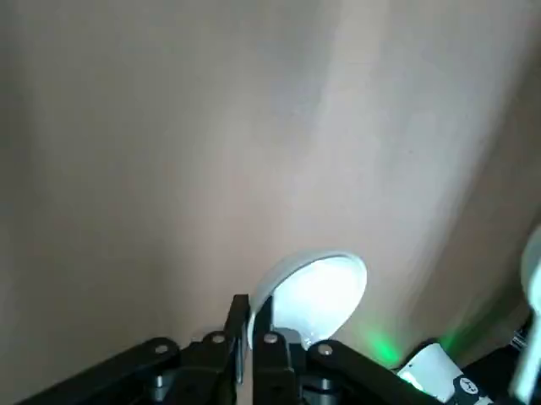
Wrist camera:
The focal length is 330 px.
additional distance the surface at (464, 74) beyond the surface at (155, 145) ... 5.8 in.
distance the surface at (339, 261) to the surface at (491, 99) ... 18.8 in.
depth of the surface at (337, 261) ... 6.3 in.
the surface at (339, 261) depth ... 6.3 in.
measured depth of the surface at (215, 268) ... 14.8 in.
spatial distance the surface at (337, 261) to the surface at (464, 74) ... 16.0 in.
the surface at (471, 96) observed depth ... 18.0 in.
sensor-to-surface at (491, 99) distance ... 19.1 in.
